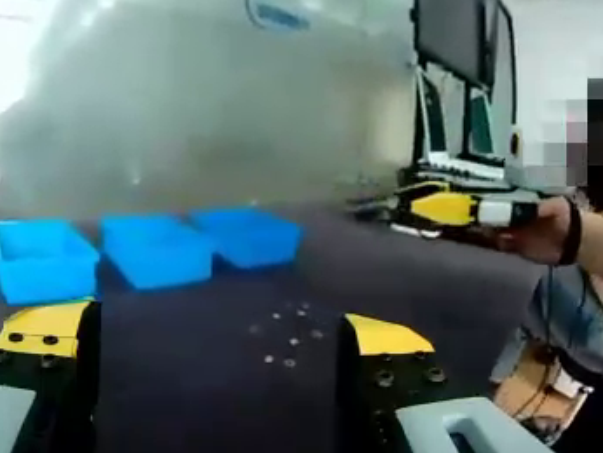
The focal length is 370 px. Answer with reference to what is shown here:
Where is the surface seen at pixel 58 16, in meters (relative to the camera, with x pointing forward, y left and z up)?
(0.498, 0.447, 0.384)

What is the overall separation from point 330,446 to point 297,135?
910 millimetres

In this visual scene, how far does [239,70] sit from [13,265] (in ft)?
2.34

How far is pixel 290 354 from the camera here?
334mm

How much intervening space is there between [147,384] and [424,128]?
833 mm

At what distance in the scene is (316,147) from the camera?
3.629ft

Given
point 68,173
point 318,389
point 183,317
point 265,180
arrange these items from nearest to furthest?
1. point 318,389
2. point 183,317
3. point 68,173
4. point 265,180

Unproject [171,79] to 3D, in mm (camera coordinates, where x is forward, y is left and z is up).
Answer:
(716, 276, 316)

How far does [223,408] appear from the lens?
249mm

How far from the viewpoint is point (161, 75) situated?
0.69m

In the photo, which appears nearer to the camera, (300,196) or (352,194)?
(300,196)

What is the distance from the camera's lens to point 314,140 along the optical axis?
109.4 centimetres

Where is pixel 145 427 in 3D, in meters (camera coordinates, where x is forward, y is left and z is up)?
(0.210, 0.095, -0.143)

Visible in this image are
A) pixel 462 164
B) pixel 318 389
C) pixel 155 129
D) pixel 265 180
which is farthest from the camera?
pixel 265 180

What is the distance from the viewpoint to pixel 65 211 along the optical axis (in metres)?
0.63

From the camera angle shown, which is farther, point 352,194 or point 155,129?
point 352,194

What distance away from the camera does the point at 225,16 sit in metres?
0.77

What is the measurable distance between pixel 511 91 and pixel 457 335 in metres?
3.73

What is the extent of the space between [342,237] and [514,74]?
358.1 centimetres

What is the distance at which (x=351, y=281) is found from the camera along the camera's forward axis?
527mm

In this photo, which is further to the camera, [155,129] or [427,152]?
[427,152]

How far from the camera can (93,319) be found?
0.10 m
